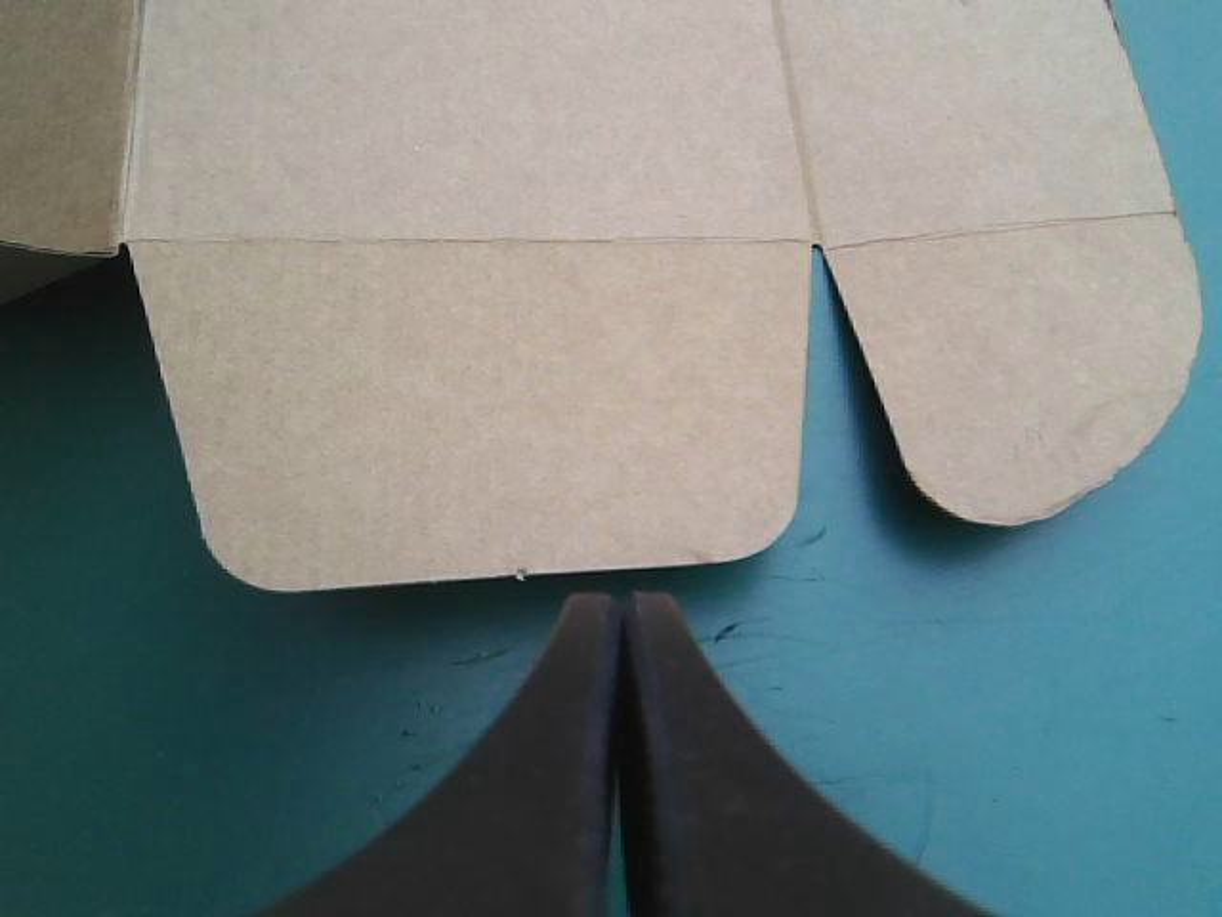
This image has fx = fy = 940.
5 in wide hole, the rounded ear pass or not yes
